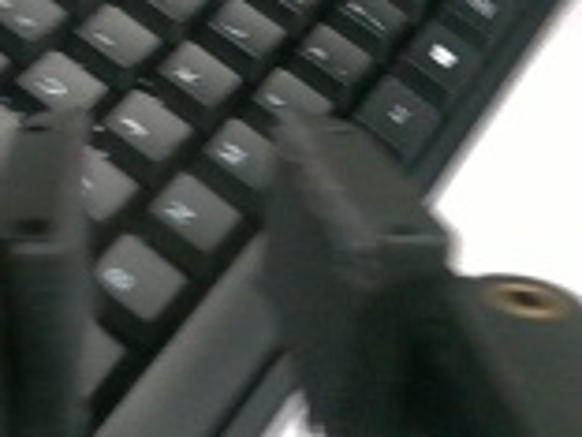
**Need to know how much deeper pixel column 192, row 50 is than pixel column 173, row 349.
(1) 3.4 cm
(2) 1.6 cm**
1

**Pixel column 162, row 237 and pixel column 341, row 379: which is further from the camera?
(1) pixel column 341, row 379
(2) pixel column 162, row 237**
2

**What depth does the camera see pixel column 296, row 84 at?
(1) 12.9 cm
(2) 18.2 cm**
2

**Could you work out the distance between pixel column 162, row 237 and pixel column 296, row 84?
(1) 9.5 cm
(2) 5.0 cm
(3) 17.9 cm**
2

